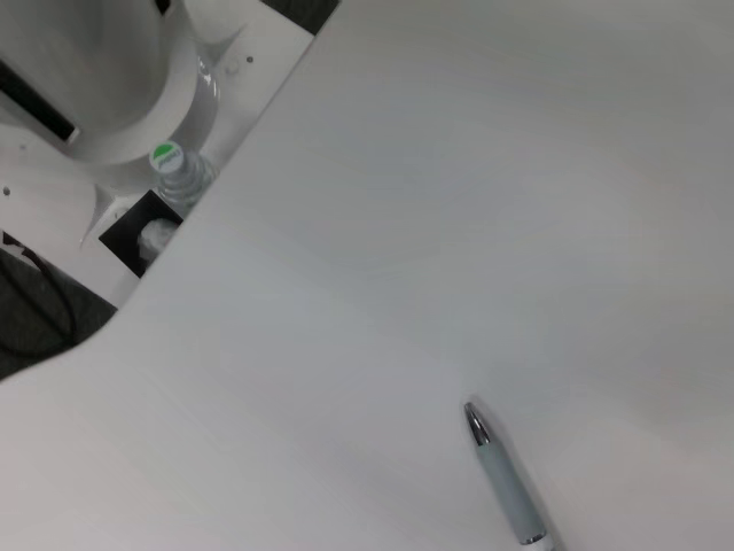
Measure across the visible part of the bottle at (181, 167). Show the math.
Actual size ≈ 5.2 cm
Opposite edges: (159, 194), (195, 152)
Size in pixels = √((195 − 159)² + (194 − 152)²) = 55 px
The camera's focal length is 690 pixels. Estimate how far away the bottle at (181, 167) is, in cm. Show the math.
Depth = focal length × actual size ÷ size in pixels = 690 × 5.2 ÷ 55 = 65.2 cm
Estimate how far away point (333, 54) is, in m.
0.302
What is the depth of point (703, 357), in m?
0.288
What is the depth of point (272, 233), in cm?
28.9
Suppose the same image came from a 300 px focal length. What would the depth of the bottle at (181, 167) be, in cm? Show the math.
Depth = focal length × actual size ÷ size in pixels = 300 × 5.2 ÷ 55 = 28.4 cm
